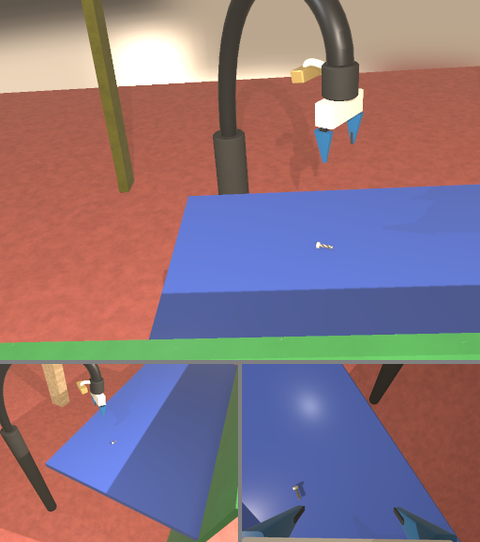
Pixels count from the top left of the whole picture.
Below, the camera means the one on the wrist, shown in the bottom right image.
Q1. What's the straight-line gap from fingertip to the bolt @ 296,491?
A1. 0.177 metres

